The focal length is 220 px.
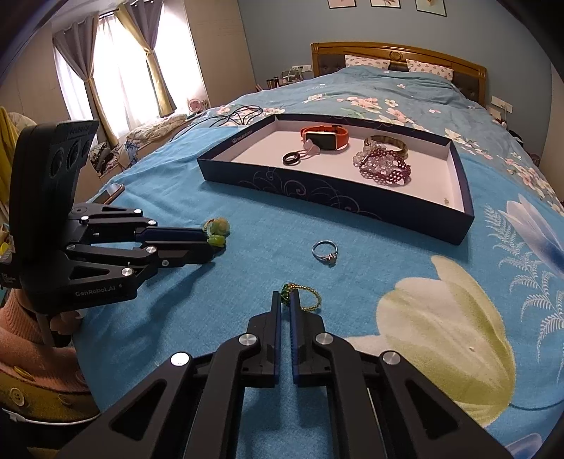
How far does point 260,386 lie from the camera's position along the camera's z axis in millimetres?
68

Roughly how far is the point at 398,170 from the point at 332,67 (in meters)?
2.282

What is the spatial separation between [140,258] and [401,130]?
0.339 m

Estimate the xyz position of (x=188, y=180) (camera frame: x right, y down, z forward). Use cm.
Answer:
(-13.3, -9.0, 27.6)

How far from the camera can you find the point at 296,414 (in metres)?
0.087

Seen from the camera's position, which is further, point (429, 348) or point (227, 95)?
point (227, 95)

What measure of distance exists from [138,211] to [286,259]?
138 millimetres

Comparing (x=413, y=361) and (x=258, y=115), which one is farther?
(x=258, y=115)

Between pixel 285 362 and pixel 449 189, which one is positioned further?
pixel 449 189

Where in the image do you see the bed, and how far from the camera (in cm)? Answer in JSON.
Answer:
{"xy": [247, 282], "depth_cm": 14.9}

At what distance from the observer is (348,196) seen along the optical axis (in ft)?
0.556

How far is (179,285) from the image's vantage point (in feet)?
0.509

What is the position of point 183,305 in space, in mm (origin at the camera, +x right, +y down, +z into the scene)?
(-73, 45, 142)

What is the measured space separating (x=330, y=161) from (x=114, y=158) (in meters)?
2.154

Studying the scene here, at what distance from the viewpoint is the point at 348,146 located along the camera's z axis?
0.881ft

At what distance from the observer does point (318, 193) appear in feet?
0.607

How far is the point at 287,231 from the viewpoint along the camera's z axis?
0.176 m

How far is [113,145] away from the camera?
1.517 meters
